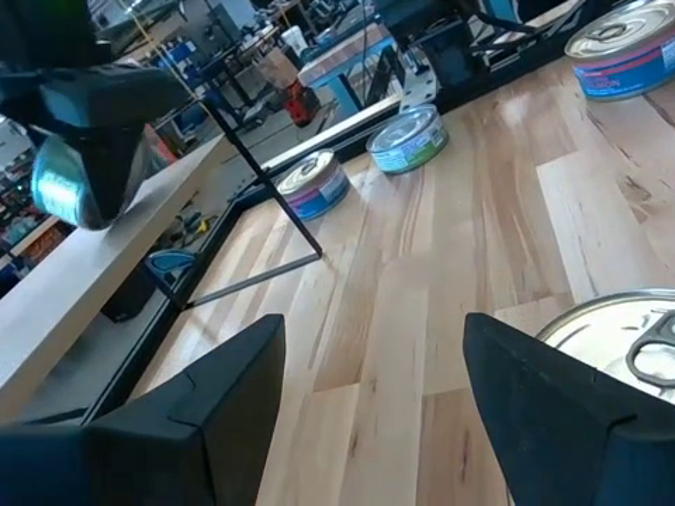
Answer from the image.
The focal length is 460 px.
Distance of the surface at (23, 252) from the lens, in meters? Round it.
3.10 m
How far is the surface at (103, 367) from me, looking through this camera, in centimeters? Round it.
290 cm
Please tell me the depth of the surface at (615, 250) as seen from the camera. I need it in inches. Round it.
10 in
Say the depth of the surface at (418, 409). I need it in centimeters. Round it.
25 cm
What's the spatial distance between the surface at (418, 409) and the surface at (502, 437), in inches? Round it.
7 in
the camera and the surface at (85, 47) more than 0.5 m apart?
no
